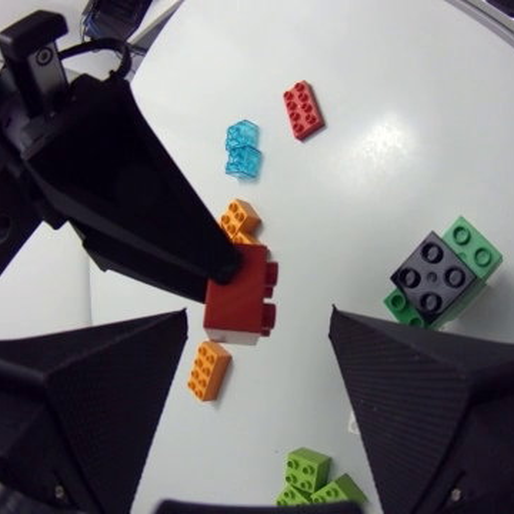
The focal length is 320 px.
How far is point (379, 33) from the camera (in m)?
0.260
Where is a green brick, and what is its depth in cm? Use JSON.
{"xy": [307, 463], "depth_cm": 20.9}
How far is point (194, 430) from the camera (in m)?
0.344
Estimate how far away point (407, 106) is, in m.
0.231
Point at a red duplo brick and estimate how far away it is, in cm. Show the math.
Location: (237, 311)
Edges: (238, 330), (247, 245)
Size in pixels = sqrt((247 - 238)^2 + (330 - 245)^2) = 85 px
Physical size ≈ 2.9 cm
Distance from the camera = focal length * physical size / size in pixels = 320 * 2.9 / 85 = 10.9 cm
